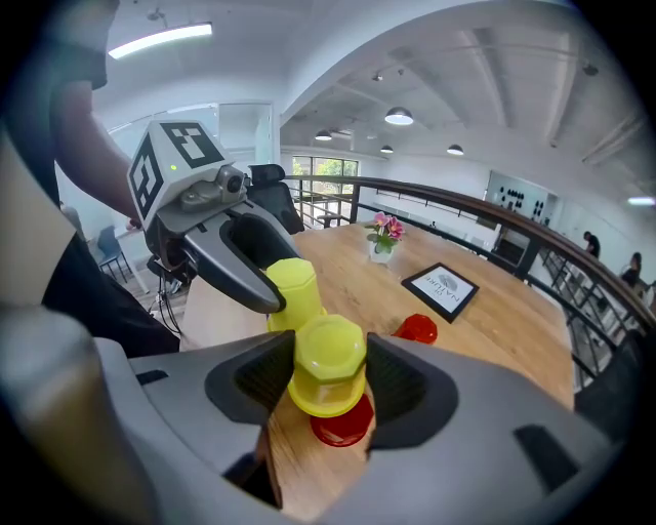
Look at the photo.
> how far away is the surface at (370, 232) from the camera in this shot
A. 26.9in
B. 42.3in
A
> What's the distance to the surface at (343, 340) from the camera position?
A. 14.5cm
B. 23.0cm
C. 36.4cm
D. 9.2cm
D
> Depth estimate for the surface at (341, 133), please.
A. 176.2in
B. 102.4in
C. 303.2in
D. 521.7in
A
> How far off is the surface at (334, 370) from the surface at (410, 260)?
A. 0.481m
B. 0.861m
A
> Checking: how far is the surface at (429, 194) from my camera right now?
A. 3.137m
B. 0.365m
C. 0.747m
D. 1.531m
C
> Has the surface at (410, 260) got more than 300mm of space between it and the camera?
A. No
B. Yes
B
